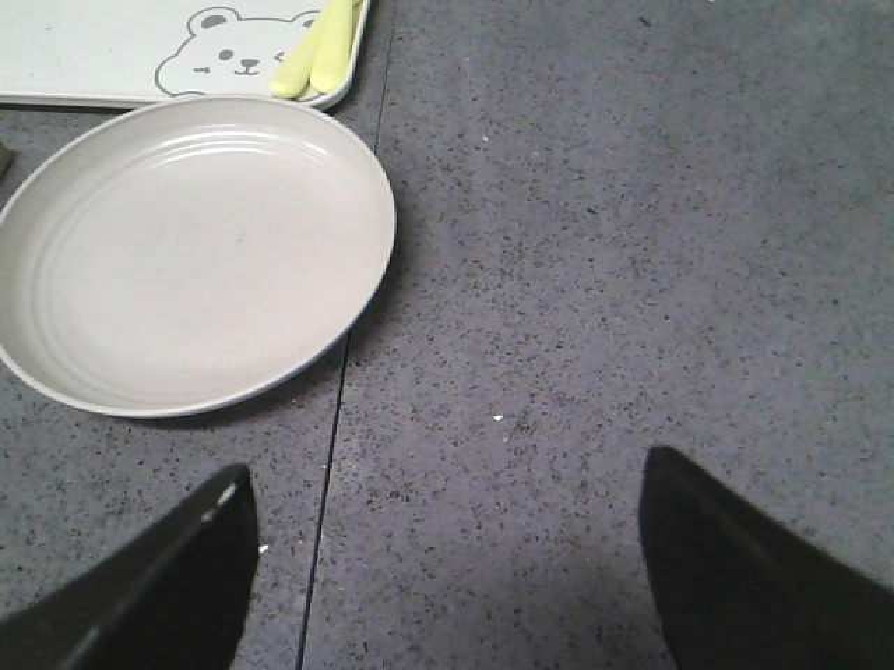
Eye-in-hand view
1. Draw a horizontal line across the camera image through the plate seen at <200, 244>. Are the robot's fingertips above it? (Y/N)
N
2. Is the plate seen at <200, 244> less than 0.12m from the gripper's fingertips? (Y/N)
N
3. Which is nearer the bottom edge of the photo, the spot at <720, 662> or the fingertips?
the spot at <720, 662>
